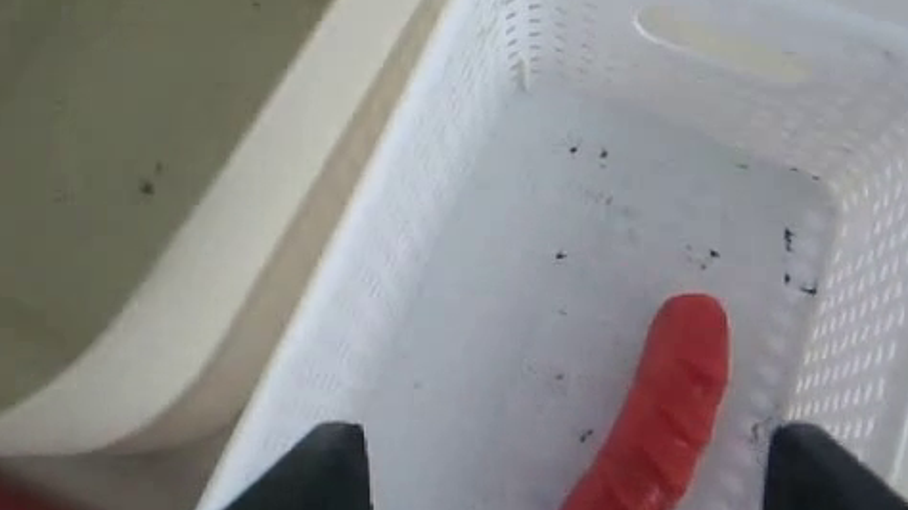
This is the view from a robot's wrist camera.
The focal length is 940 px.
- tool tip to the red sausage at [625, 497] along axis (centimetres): 13.4
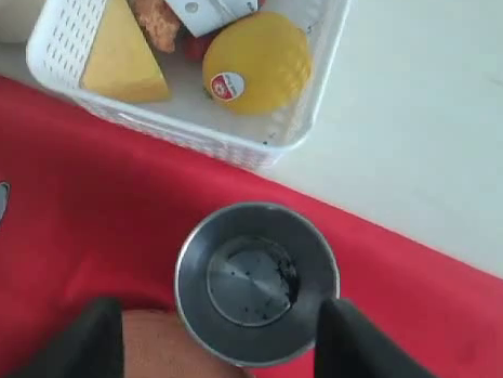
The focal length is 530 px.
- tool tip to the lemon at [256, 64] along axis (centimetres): 20.3
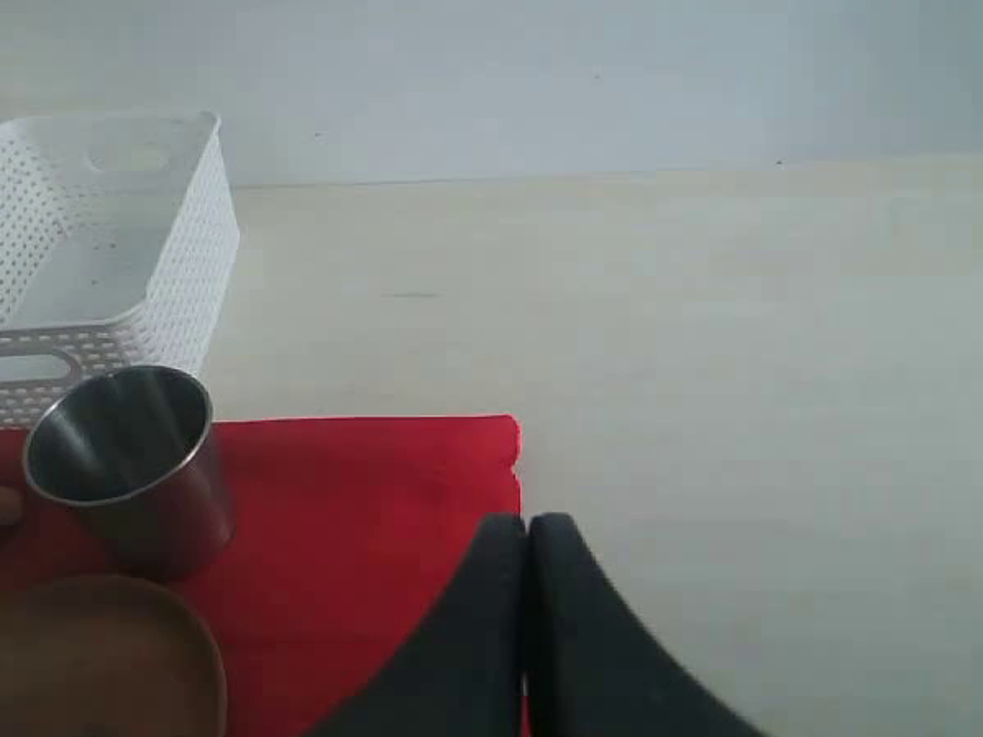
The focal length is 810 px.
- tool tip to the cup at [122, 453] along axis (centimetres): 25.1
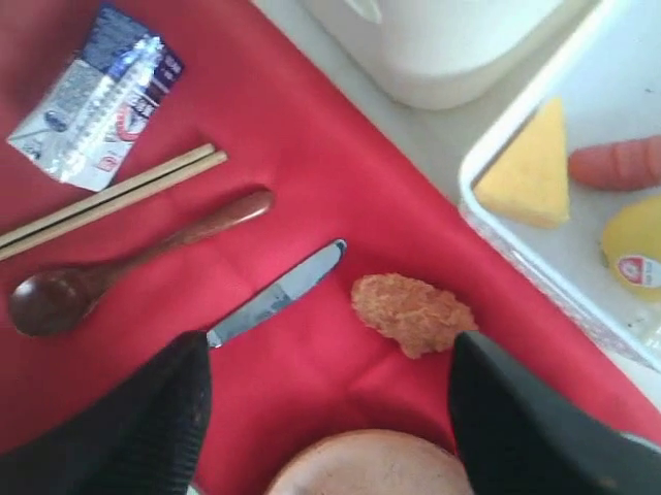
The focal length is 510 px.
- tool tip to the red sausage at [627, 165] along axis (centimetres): 16.8
